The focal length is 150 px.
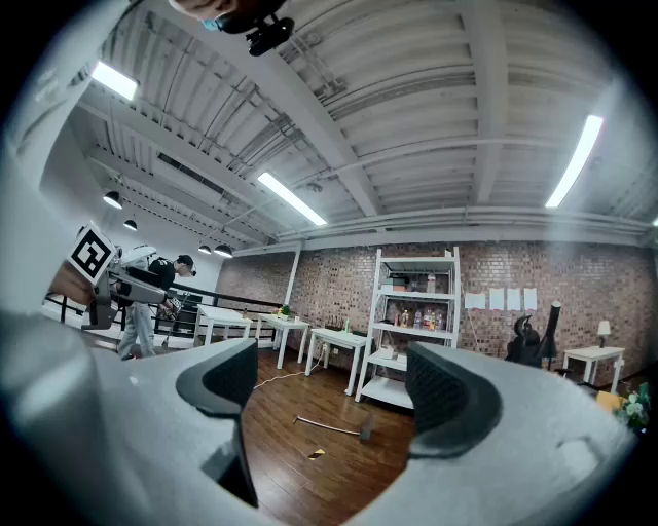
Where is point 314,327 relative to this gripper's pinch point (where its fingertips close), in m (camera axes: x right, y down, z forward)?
(-0.320, 1.135, 2.791)

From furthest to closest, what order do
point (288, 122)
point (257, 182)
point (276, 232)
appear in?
point (276, 232), point (257, 182), point (288, 122)

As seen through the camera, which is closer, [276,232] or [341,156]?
[341,156]

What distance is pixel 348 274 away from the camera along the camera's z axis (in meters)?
2.845

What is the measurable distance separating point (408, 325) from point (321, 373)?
156.3cm

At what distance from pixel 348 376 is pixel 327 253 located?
2345 millimetres

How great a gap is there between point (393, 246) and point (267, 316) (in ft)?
8.098

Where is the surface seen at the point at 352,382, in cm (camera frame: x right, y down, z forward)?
(26.8, 148.0, 169.8)

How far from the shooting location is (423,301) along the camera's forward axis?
2.023 metres

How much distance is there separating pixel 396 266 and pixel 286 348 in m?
2.779

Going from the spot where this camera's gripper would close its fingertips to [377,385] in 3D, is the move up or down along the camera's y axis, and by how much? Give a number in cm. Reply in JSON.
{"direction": "down", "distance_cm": 149.7}

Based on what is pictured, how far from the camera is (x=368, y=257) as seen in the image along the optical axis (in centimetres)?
272.1

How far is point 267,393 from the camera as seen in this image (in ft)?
4.540

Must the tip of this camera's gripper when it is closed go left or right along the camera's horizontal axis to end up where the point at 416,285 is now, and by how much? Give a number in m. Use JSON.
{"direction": "right", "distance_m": 1.189}

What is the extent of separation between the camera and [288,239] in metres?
3.972

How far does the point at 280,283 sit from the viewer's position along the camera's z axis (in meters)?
3.816

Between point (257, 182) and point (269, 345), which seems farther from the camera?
point (269, 345)

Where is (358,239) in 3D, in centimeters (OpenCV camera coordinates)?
(52.4, -50.2, 293.6)

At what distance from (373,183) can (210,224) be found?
5.322 m

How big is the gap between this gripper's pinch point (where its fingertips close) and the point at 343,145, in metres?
1.876

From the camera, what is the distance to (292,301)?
3392 millimetres

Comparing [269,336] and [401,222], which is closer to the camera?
[401,222]

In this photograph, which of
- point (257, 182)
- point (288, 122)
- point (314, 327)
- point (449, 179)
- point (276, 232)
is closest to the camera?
point (288, 122)

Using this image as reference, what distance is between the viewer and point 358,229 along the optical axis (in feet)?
8.824

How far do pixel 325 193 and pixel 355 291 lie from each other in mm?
1742

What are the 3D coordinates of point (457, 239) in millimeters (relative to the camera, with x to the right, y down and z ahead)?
(1908, -398, 1971)

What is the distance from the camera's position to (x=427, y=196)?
2.051 metres
